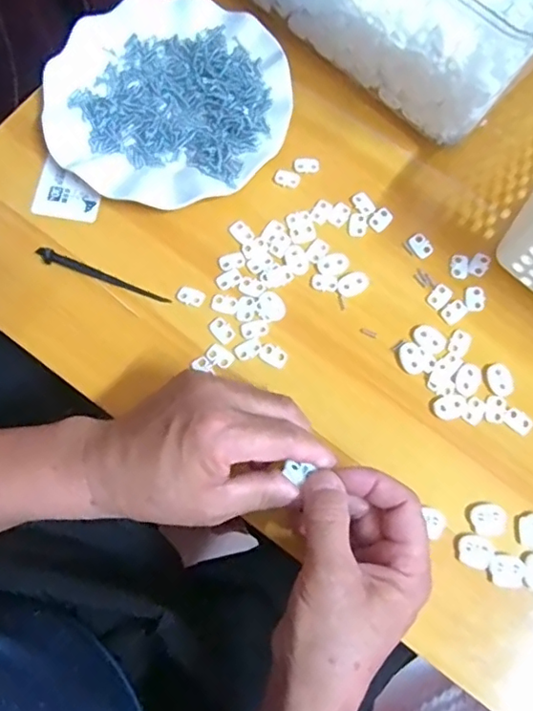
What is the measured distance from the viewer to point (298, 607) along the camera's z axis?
0.286 m

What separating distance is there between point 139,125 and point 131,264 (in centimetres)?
11.2

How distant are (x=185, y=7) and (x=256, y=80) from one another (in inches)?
3.48

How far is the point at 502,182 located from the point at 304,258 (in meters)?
0.170

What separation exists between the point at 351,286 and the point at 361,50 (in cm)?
17.6

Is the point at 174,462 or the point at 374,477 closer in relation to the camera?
the point at 174,462

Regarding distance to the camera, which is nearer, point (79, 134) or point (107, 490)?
point (107, 490)

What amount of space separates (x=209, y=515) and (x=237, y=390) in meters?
0.070

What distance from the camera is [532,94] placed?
0.460 meters

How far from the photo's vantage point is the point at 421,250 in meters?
0.427

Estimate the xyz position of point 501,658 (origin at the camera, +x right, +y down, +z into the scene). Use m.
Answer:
(0.145, 0.187, 0.350)

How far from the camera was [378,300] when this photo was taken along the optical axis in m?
0.415

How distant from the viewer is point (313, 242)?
425mm

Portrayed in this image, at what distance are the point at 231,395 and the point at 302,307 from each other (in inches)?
4.94

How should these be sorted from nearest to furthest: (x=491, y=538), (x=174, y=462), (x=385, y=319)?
(x=174, y=462) < (x=491, y=538) < (x=385, y=319)

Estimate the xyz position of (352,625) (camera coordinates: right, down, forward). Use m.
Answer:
(0.043, 0.134, 0.281)

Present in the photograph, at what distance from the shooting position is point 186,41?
18.02 inches

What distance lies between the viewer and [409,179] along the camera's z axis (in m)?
0.447

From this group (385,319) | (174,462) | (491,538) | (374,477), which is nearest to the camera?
(174,462)

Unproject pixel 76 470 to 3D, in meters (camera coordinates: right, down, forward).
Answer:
(-0.103, 0.063, 0.309)

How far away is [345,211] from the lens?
1.423 ft

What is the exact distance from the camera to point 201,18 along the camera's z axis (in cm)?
45.8

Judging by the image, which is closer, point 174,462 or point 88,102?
point 174,462
